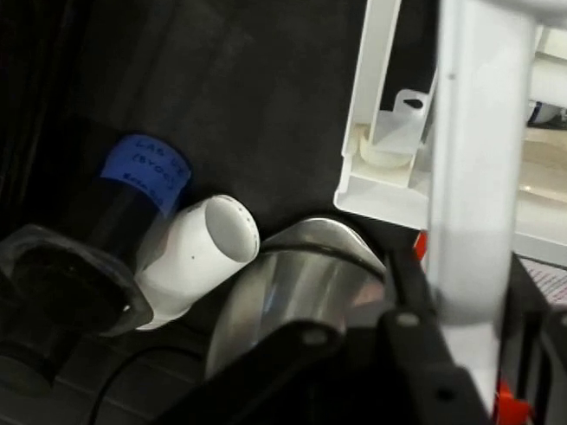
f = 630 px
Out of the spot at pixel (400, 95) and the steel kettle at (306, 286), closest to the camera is the spot at pixel (400, 95).
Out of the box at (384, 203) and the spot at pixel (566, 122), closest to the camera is the spot at pixel (566, 122).
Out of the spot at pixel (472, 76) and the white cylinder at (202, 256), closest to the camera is the spot at pixel (472, 76).
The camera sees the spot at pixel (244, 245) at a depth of 47 centimetres.
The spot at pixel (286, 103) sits 41 centimetres from the camera.
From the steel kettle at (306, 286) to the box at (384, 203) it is 10 centimetres.
